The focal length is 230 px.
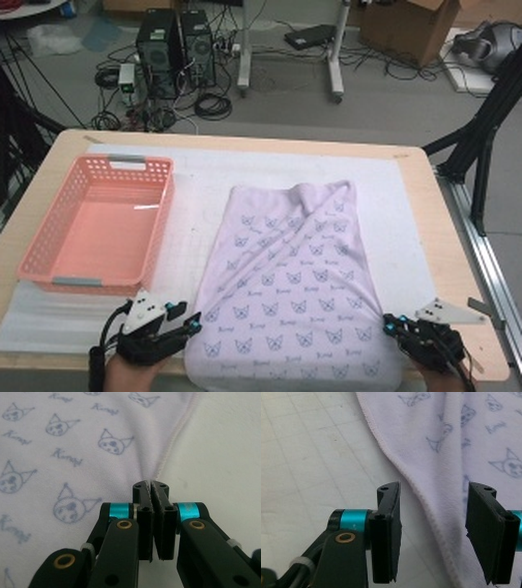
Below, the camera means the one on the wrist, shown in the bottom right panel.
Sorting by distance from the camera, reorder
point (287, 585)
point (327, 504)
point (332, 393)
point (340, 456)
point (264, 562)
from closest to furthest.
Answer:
1. point (287, 585)
2. point (264, 562)
3. point (327, 504)
4. point (340, 456)
5. point (332, 393)

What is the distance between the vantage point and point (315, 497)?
129 mm

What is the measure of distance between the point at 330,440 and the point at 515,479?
0.428 feet

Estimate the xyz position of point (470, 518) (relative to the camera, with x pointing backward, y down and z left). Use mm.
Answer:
(-94, 12, -34)

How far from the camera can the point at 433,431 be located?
16.1cm

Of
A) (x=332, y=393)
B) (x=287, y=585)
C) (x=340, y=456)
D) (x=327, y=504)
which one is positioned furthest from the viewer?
(x=332, y=393)

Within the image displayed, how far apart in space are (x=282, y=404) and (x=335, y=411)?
1.55 inches

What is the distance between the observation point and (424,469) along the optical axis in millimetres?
134

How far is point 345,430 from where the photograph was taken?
16.7 cm

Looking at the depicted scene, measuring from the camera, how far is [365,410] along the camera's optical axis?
0.177 m

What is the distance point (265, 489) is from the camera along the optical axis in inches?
5.11

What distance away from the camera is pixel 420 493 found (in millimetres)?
115

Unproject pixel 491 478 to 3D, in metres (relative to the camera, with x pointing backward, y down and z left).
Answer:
(-0.145, -0.008, -0.067)

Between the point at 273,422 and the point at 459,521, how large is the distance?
0.142 m

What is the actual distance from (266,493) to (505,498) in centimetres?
13.7

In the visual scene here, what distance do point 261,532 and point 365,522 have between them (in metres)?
0.065

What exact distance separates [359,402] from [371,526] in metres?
0.137

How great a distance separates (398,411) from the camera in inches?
6.91

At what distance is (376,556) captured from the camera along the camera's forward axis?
74 millimetres

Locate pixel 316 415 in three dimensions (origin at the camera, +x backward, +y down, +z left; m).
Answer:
(-0.174, -0.056, 0.056)

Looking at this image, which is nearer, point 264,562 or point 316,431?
point 264,562

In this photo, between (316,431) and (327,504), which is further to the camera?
(316,431)
